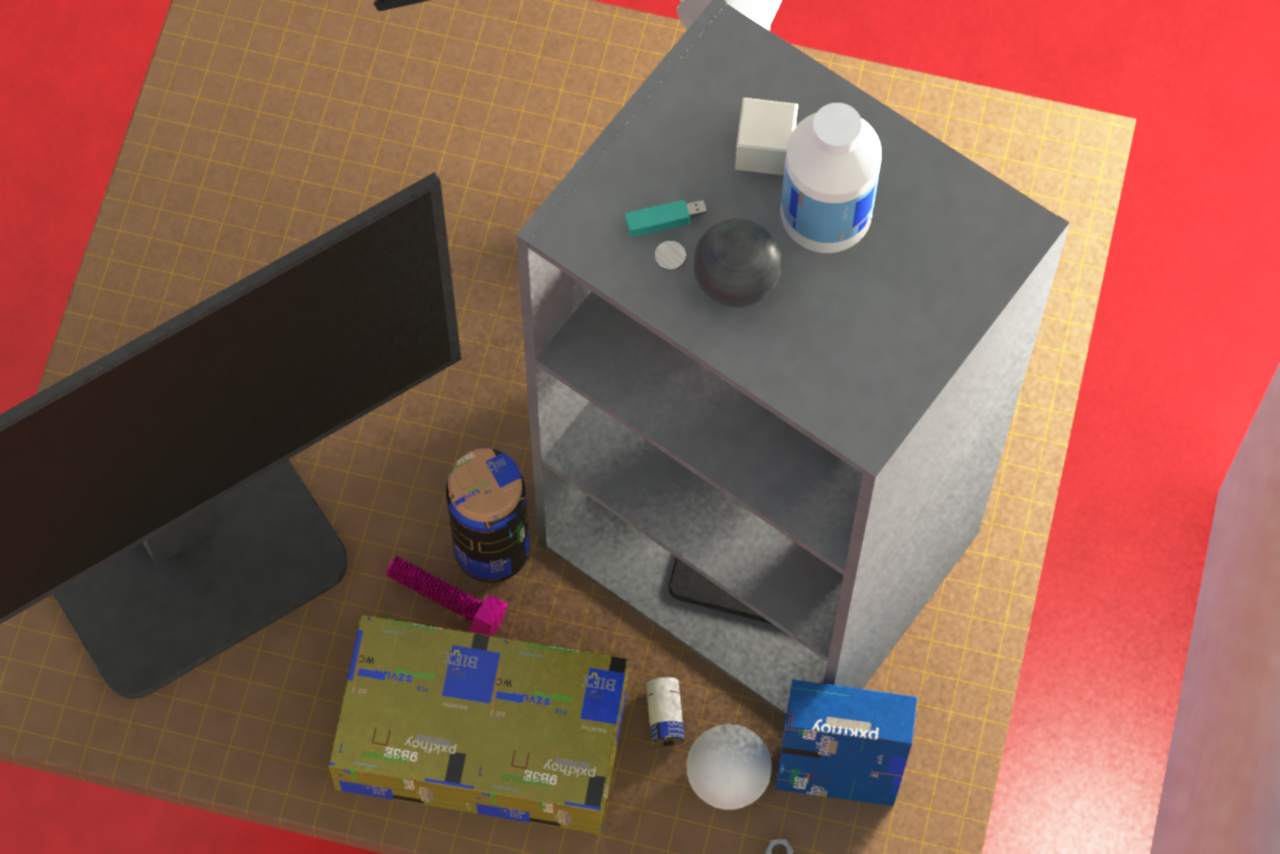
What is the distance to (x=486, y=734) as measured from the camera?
8.151 feet

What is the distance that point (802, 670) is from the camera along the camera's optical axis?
2567 mm

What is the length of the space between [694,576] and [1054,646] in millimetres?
926

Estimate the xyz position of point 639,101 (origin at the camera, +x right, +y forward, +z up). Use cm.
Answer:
(0.0, 211.5, 21.5)

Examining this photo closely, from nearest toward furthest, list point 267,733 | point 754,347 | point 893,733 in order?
point 754,347, point 893,733, point 267,733

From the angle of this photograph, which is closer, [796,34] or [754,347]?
[754,347]

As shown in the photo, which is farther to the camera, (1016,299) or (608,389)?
(608,389)

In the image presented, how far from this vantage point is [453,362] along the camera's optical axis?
8.444 feet

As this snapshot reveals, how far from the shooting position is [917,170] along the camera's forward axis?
6.882ft

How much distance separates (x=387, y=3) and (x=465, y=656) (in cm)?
52.0

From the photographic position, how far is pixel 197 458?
8.012 feet

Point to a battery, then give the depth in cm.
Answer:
(665,712), 253.6 cm

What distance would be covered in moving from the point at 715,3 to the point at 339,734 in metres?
0.684

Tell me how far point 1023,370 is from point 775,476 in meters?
0.210

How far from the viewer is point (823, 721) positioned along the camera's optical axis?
2.381m

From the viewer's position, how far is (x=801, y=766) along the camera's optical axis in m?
2.469

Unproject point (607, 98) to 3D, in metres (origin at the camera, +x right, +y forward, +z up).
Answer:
(-0.028, 2.773, 0.284)

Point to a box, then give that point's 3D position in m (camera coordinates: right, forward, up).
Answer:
(845, 742), at (0.154, 2.395, -0.236)

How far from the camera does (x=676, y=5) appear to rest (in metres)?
3.711
